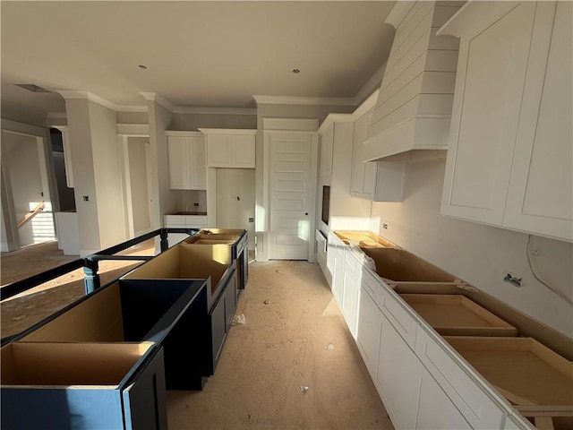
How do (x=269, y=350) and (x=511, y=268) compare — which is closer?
(x=511, y=268)

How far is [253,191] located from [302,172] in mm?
1317

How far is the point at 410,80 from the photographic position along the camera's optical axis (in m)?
1.51

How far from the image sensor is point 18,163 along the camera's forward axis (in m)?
5.02

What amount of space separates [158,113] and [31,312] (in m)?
3.42

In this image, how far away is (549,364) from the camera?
3.34ft

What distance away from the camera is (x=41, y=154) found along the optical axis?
17.0 feet

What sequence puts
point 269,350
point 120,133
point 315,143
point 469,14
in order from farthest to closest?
1. point 120,133
2. point 315,143
3. point 269,350
4. point 469,14

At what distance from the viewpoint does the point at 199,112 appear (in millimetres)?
4664

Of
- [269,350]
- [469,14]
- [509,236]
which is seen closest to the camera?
[469,14]

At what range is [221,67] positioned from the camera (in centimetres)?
299

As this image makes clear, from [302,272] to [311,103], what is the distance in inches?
117

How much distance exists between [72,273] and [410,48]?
5.10 m

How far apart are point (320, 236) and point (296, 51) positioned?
258 cm

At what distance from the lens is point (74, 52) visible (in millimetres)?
2697

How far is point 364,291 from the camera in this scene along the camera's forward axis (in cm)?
187

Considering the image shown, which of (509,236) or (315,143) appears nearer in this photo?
(509,236)

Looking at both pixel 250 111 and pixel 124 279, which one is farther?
pixel 250 111

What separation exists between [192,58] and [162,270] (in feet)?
8.33

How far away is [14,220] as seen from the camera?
472cm

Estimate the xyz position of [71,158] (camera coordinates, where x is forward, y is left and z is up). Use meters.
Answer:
(4.21, 4.03, 1.06)

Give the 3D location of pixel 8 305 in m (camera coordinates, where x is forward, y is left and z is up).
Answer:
(2.67, 3.30, -1.08)

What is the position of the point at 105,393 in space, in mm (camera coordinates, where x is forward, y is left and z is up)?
(721, 582, -573)
